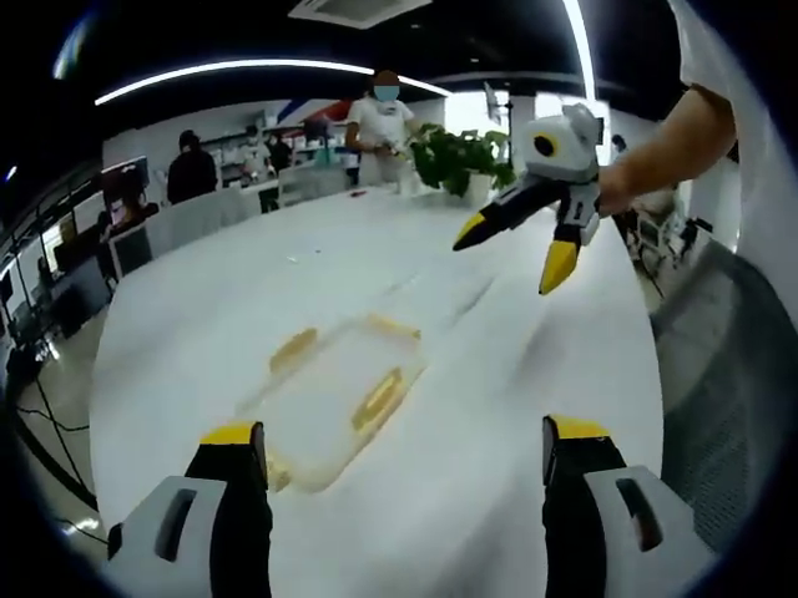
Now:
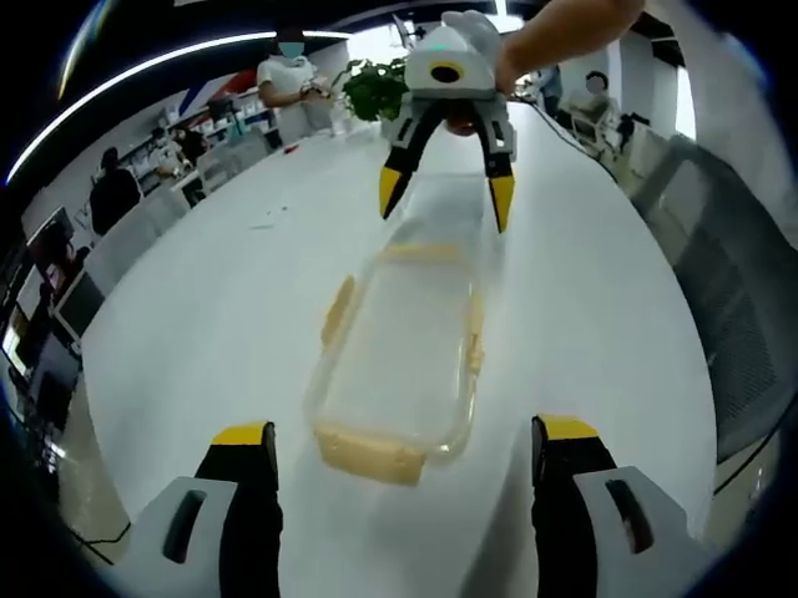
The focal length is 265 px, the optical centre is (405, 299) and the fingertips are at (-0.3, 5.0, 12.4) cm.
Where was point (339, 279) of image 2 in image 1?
[304, 327]
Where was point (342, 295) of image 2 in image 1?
[299, 339]
